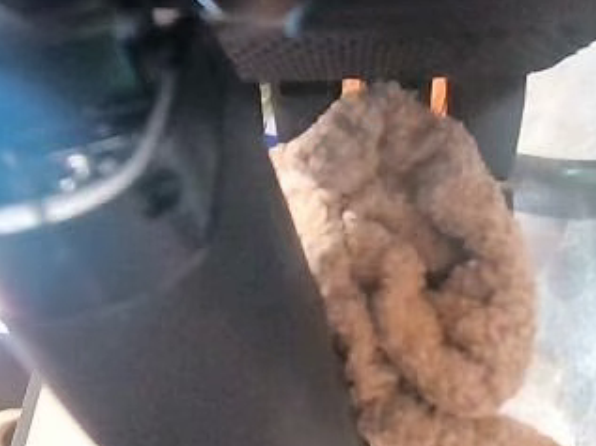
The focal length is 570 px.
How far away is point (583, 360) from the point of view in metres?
0.708

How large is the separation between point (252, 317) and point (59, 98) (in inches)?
1.20

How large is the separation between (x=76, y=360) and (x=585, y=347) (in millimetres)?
777

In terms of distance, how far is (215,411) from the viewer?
0.070 metres

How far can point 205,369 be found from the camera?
66mm

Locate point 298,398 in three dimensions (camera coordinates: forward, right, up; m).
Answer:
(0.076, 0.000, -0.024)

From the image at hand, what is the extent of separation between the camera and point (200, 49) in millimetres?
58

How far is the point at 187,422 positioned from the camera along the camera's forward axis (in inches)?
2.75

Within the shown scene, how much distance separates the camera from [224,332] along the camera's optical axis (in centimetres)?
6.5

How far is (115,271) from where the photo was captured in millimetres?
55

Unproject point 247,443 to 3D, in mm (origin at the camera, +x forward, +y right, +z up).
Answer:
(74, -7, -29)

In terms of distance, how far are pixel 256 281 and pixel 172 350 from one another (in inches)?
0.47

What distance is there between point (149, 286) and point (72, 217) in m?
0.010

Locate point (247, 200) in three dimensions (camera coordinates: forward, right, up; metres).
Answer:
(0.062, -0.005, 0.002)

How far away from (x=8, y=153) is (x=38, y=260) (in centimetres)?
1.0

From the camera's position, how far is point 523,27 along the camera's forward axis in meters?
0.059

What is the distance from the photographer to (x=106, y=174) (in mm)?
52

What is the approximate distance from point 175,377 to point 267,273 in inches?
0.61
